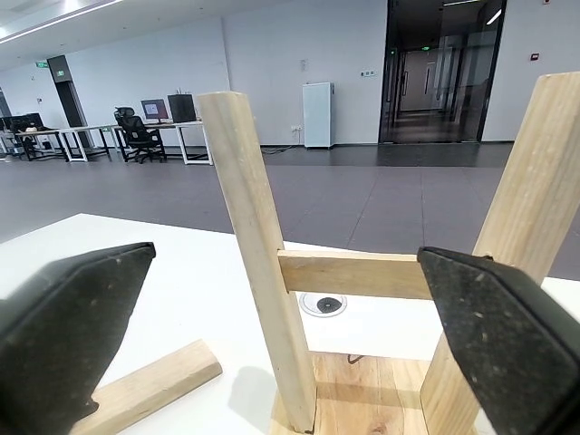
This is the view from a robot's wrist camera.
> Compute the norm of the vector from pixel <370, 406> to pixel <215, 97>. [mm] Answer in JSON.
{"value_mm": 224}
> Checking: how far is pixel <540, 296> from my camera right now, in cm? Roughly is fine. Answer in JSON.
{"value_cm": 6}
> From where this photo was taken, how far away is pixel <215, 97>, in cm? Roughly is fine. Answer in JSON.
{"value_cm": 13}
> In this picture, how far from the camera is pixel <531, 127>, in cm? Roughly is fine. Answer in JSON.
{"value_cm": 13}
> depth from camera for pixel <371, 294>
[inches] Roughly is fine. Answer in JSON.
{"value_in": 7}
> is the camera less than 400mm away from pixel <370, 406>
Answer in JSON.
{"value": true}
